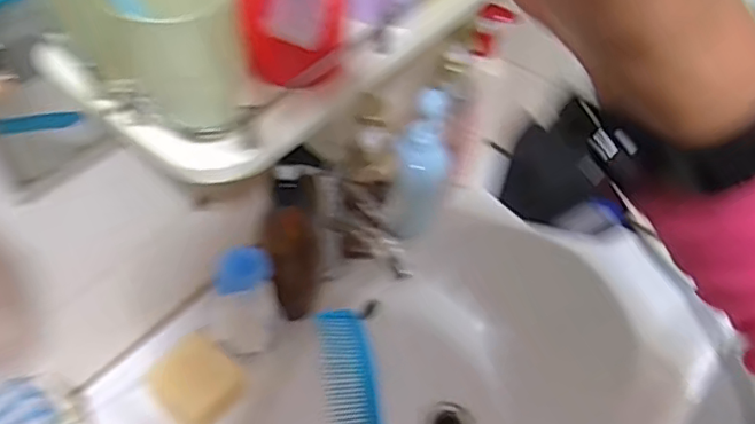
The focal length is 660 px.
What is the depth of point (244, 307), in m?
0.623
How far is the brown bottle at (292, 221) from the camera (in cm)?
68.6
